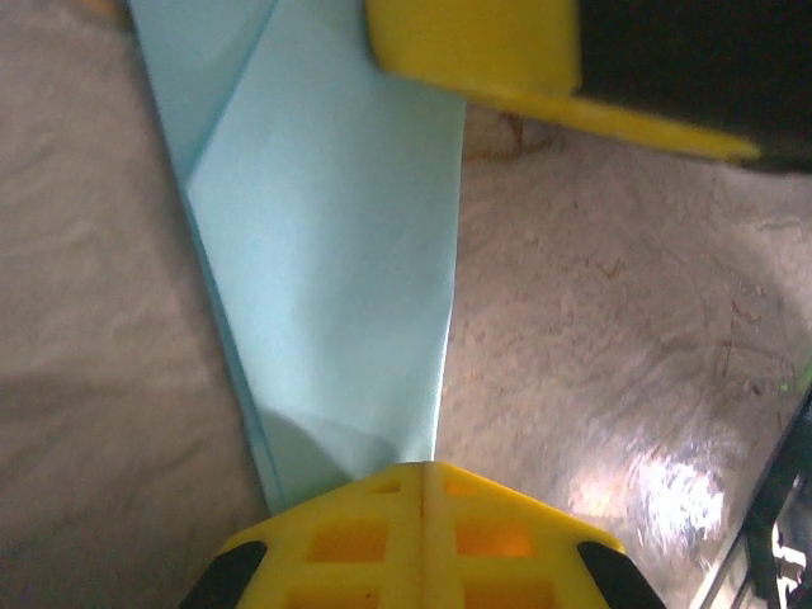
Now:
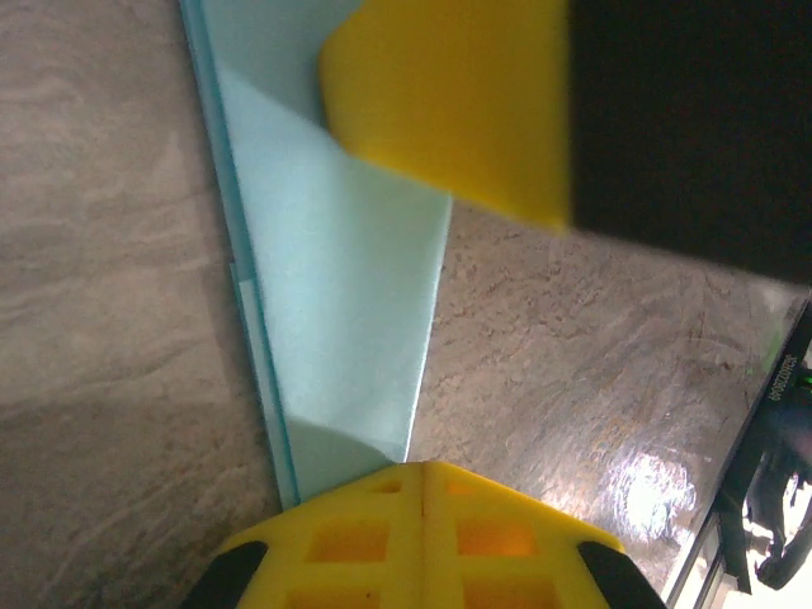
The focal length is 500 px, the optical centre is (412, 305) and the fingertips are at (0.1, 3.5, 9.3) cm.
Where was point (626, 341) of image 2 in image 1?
[644, 381]
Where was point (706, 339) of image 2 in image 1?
[733, 367]
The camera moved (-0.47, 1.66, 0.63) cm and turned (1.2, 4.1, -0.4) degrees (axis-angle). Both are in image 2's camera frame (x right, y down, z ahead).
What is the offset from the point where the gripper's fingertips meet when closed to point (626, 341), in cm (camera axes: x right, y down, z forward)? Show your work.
Match in image 1: (644, 381)
Lens distortion: small
Corrected for the turn = (644, 381) rotated by (-1.2, -4.1, 0.4) degrees = (602, 391)
Parallax in y = 391 - 341 = 50 px
Pixels from centre = 391 - 305 = 86 px
Depth = (focal length · move down - pixels from centre · move ahead) / parallax = (500 · 1.66 - 86 · 0.63) / 50 = (830 - 54.18) / 50 = 775.82 / 50 = 15.5 cm
Right of the camera = (x - centre x) · depth / focal length = (626 - 412) · 15.5 / 500 = 6.6 cm
Down from the camera = (y - centre y) · depth / focal length = (341 - 305) · 15.5 / 500 = 1.1 cm
Offset = (right, down, depth) - fingertips = (6.6, 1.1, 15.5) - (0.1, 3.5, 9.3) = (6.5, -2.4, 6.2) cm
Would the fingertips close on that exact spot? no
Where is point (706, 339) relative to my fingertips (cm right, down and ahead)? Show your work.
Match in image 1: (733, 367)
Lens distortion: small
Corrected for the turn = (733, 367) rotated by (-1.2, -4.1, 0.4) degrees = (685, 377)
Parallax in y = 377 - 339 = 38 px
Pixels from centre = 377 - 305 = 72 px
Depth = (focal length · move down - pixels from centre · move ahead) / parallax = (500 · 1.66 - 72 · 0.63) / 38 = (830 - 45.36) / 38 = 784.64 / 38 = 20.6 cm
Right of the camera = (x - centre x) · depth / focal length = (706 - 412) · 20.6 / 500 = 12.1 cm
Down from the camera = (y - centre y) · depth / focal length = (339 - 305) · 20.6 / 500 = 1.4 cm
Offset = (right, down, depth) - fingertips = (12.1, 1.4, 20.6) - (0.1, 3.5, 9.3) = (12.0, -2.1, 11.3) cm
Would the fingertips close on that exact spot? no
